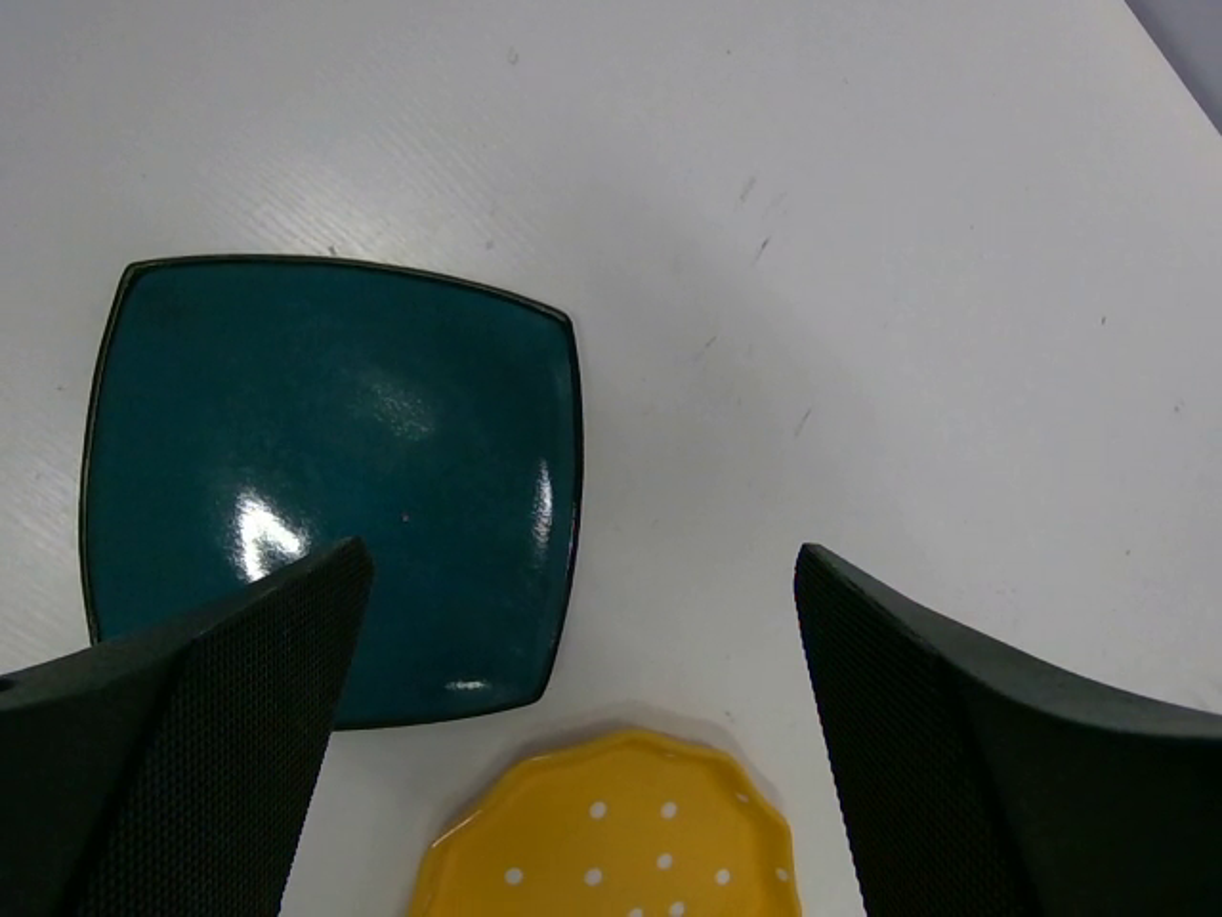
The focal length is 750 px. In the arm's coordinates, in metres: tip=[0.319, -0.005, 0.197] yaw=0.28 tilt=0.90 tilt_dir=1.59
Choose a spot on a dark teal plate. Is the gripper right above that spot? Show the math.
Dark teal plate: pixel (291, 405)
Going straight down, the gripper lands at: (468, 495)
Error right in the picture: about -0.070 m
Error up in the picture: about 0.036 m
Picture right, in the arm's axes = (cos(yaw), sin(yaw)) = (cos(0.28), sin(0.28)) = (0.961, 0.276)
Picture up, in the arm's axes = (-sin(yaw), cos(yaw)) = (-0.276, 0.961)
Move = error right * picture right + error up * picture up = -0.070 * (0.961, 0.276) + 0.036 * (-0.276, 0.961) = (-0.077, 0.015) m
Goal = tip + move = (0.319, -0.005) + (-0.077, 0.015) = (0.242, 0.010) m
Length of the move = sqrt((-0.077)^2 + 0.015^2) = 0.078 m
Lined up (within 0.02 m)? 0.078 >= 0.02, so no
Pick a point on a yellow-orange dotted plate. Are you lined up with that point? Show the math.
Yellow-orange dotted plate: pixel (634, 822)
Going straight down, the gripper lands at: (468, 495)
Error right in the picture: about 0.081 m
Error up in the picture: about -0.156 m
Picture right, in the arm's axes = (cos(yaw), sin(yaw)) = (cos(0.28), sin(0.28)) = (0.961, 0.276)
Picture up, in the arm's axes = (-sin(yaw), cos(yaw)) = (-0.276, 0.961)
Move = error right * picture right + error up * picture up = 0.081 * (0.961, 0.276) + (-0.156) * (-0.276, 0.961) = (0.121, -0.128) m
Goal = tip + move = (0.319, -0.005) + (0.121, -0.128) = (0.440, -0.133) m
Length of the move = sqrt(0.121^2 + (-0.128)^2) = 0.176 m
Lined up (within 0.02 m)? 0.176 >= 0.02, so no
